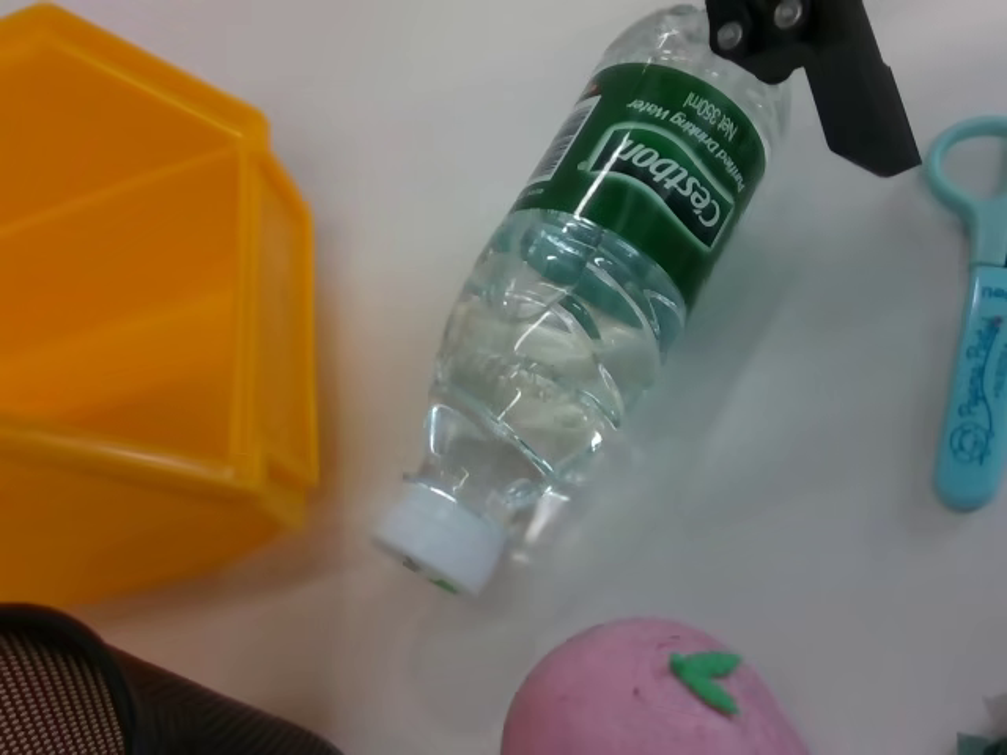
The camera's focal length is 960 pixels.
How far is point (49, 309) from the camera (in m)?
0.353
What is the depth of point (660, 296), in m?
0.254
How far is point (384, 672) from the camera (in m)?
0.271
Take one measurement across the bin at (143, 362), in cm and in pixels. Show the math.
Actual size: about 15.9 cm
Edge pixels: (160, 60), (160, 585)
Apparent size = 585 - 60 = 525 px
